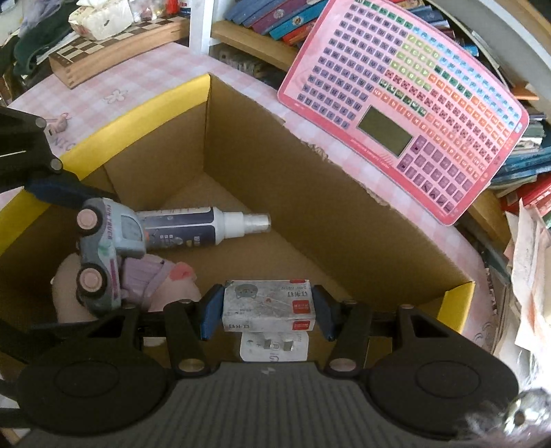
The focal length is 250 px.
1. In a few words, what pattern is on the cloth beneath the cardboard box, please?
Small pink and white checks
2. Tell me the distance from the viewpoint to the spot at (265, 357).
0.141 m
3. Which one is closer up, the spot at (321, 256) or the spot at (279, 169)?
The spot at (279, 169)
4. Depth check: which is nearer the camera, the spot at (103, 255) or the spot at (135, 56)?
The spot at (103, 255)
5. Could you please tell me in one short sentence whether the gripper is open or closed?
The gripper appears to be closed on a pale object.
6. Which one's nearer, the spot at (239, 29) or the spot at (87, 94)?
The spot at (87, 94)
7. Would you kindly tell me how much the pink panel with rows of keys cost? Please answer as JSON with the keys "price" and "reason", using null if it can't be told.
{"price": null, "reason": "The photo doesn't show what the pink panel cost."}
